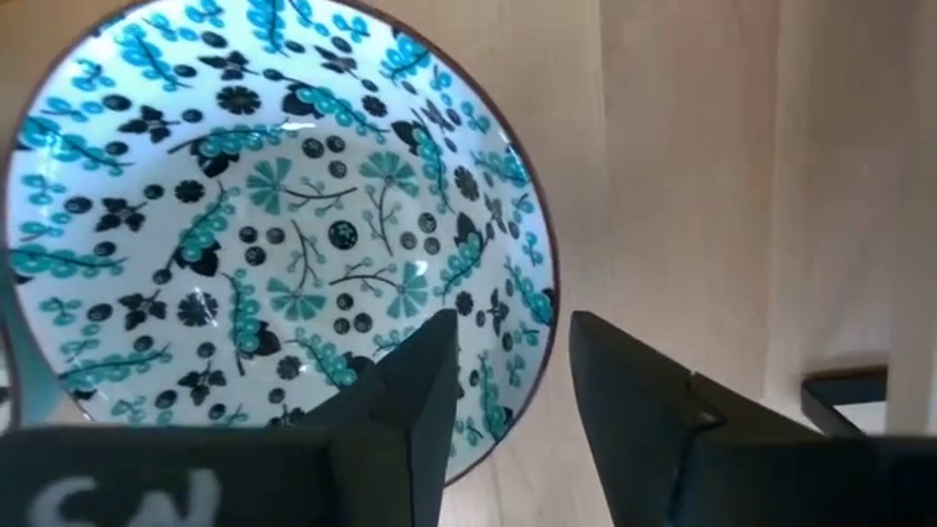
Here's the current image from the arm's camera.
Q1. Determine the left-right offset of the floral mini bowl at (x=274, y=196) from the fingertips. Use centimeters.
A1. Left by 7.3 cm.

Q2. How far to go forward till I'm level with the floral mini bowl at (x=274, y=196), in centimeters?
A2. 5.2 cm.

Q3. To aim straight at the floral mini bowl at (x=274, y=196), how far up or down in the gripper's frame should the gripper travel, in centimeters?
A3. Up by 2.1 cm.

